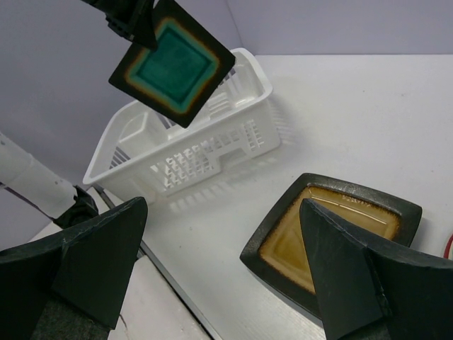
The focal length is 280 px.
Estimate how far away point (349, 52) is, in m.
0.745
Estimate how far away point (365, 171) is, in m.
0.461
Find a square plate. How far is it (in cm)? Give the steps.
Location: (173, 79)
Endpoints: (149, 106), (201, 25)
Span in the image = √((201 - 149)² + (106 - 25)²) = 96 px
Actual span ≈ 20.4 cm
Distance = focal length × actual span / span in the image = 280 × 20.4 / 96 = 59.5 cm
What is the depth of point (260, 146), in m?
0.564
